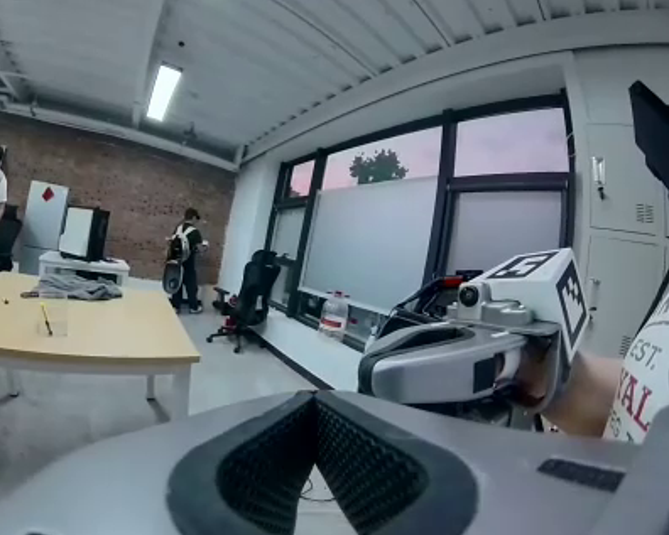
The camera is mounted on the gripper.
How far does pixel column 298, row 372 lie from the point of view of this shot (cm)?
263.0 centimeters.
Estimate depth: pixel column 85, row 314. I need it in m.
0.748 meters.
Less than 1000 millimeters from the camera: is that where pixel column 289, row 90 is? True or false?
False.
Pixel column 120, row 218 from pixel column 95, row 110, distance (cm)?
191.7 centimeters.
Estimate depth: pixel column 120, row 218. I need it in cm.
331.3 centimeters.
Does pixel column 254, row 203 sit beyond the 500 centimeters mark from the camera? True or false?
False.
